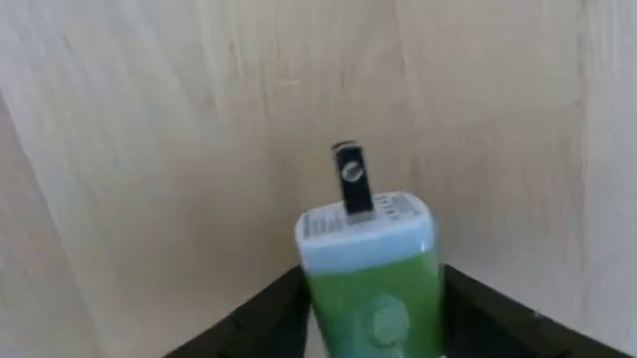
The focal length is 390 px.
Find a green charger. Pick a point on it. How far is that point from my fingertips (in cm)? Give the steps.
Where the fingertips would meet: at (377, 283), depth ≈ 10.9 cm
Green charger: at (362, 236), depth ≈ 7.4 cm
Forward = object depth - fingertip depth = 7.4 - 10.9 = -3.5 cm
Right of the fingertips ≈ -0.6 cm
Down from the fingertips ≈ -1.5 cm
Straight-line distance = √(forward² + right² + down²) = √((-3.5)² + (-0.6)² + (-1.5)²) = 3.9 cm
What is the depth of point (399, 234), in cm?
7.5
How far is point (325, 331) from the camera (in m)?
0.082
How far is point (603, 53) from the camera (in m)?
0.096
